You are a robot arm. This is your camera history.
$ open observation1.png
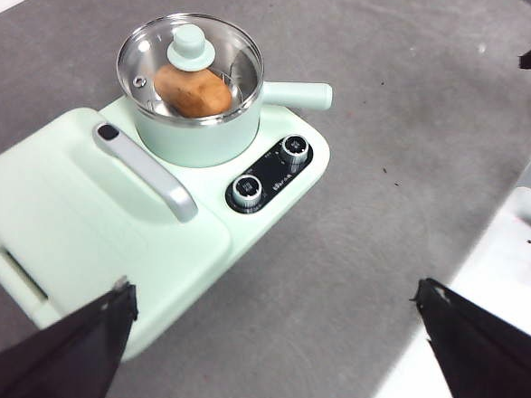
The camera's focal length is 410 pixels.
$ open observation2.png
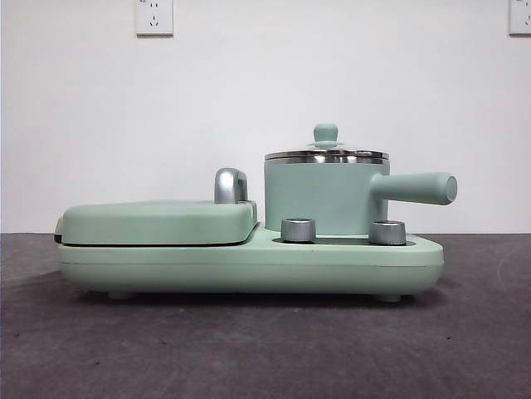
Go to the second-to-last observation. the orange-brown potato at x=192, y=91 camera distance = 443 mm
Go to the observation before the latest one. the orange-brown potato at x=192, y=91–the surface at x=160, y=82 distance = 41 mm
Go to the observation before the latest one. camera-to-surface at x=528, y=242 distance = 535 mm
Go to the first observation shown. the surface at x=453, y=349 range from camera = 100 mm
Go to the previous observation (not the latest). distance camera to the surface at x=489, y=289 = 503 mm
